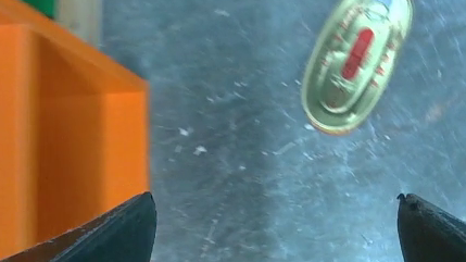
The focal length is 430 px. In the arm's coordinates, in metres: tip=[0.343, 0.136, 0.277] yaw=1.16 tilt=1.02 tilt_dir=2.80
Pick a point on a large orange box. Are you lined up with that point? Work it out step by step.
Large orange box: at (23, 187)
Spot straight below the gripper: (309, 212)
Offset right in the image ≈ -0.154 m
Offset up in the image ≈ 0.014 m
Image right, in the arm's axes = (cos(yaw), sin(yaw)) = (cos(1.16), sin(1.16)) = (0.399, 0.917)
Image up, in the arm's axes = (-sin(yaw), cos(yaw)) = (-0.917, 0.399)
Move = offset right · image right + offset up · image up = -0.154 · (0.399, 0.917) + 0.014 · (-0.917, 0.399) = (-0.074, -0.136) m
Goal = tip + move = (0.343, 0.136) + (-0.074, -0.136) = (0.269, 0.000) m
Length of the move = √((-0.074)² + (-0.136)²) = 0.155 m
Lined up (within 0.02 m)? 0.155 ≥ 0.02, so no
